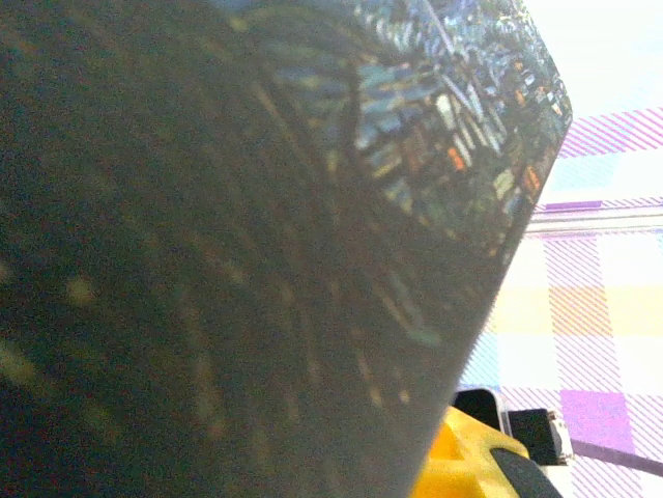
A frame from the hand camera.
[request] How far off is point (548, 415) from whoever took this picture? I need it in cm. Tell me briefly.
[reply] From where the picture was taken, point (548, 415) is about 18.1 cm away.
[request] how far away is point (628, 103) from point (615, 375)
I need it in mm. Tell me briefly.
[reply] The segment joining point (615, 375) and point (628, 103) has a length of 408 mm.
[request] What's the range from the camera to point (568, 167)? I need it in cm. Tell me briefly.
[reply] Point (568, 167) has a depth from the camera of 63.7 cm.
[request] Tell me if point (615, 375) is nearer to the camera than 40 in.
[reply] Yes.
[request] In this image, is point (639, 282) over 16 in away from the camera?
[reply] Yes.
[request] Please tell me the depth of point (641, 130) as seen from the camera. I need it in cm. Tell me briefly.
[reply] The estimated depth of point (641, 130) from the camera is 55.3 cm.
